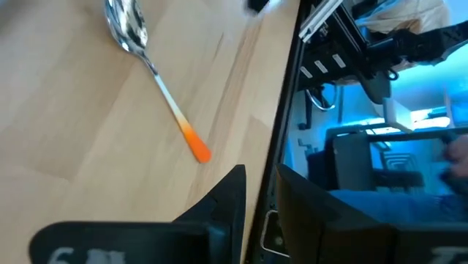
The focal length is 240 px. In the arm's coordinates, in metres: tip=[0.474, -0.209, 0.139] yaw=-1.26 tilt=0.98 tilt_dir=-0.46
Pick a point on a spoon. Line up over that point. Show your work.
Spoon: pixel (124, 15)
Where the gripper would land: (136, 188)
Gap right in the picture: about -0.035 m
Gap up in the picture: about 0.143 m
Picture right, in the arm's axes = (cos(yaw), sin(yaw)) = (cos(-1.26), sin(-1.26)) = (0.306, -0.952)
Picture up, in the arm's axes = (-sin(yaw), cos(yaw)) = (0.952, 0.306)
Move = gap right * picture right + gap up * picture up = -0.035 * (0.306, -0.952) + 0.143 * (0.952, 0.306) = (0.125, 0.077) m
New position = tip + move = (0.474, -0.209) + (0.125, 0.077) = (0.599, -0.132) m
Length of the move = sqrt(0.125^2 + 0.077^2) = 0.147 m
Lined up already (within 0.02 m)? 0.147 >= 0.02, so no
